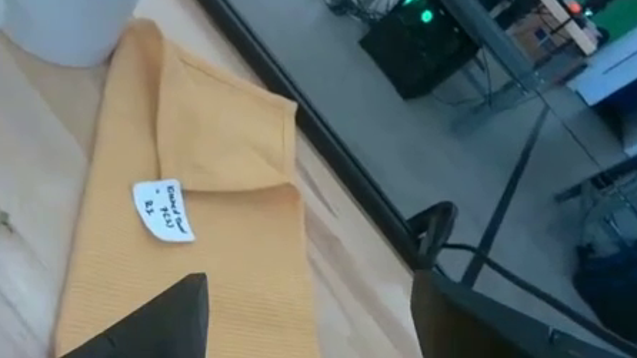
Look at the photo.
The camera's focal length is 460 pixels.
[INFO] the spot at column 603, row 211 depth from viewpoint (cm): 321.0
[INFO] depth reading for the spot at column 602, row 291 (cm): 297.1
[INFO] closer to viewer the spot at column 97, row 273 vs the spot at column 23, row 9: spot at column 97, row 273
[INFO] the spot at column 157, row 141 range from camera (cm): 34.4
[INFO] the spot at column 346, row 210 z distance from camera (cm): 47.2
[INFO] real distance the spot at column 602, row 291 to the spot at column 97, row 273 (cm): 333.9
